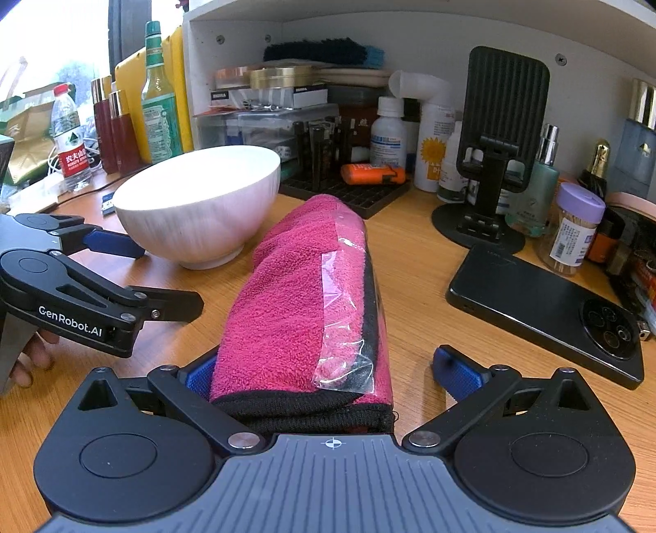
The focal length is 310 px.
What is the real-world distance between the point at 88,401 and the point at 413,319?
16.1cm

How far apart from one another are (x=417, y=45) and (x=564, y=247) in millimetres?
277

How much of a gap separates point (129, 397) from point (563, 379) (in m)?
0.13

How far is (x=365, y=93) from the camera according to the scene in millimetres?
298

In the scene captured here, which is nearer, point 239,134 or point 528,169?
point 528,169

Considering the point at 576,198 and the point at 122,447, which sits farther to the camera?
the point at 576,198

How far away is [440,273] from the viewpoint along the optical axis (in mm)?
203

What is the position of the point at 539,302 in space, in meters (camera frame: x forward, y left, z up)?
(0.166, -0.133, -0.013)

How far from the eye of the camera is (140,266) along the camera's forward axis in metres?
0.21

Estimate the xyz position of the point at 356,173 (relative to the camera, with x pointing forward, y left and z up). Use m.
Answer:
(0.283, -0.021, 0.104)

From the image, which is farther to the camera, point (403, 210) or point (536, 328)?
point (403, 210)

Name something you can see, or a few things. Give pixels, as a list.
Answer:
- towel (295, 304)

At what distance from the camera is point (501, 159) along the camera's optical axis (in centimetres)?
19.2

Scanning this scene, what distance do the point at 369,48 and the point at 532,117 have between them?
23.9 centimetres

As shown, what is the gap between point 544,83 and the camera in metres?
0.14

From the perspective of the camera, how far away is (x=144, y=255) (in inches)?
8.73

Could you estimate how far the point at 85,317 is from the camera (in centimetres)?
10.2

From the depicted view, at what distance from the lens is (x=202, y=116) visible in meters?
0.32
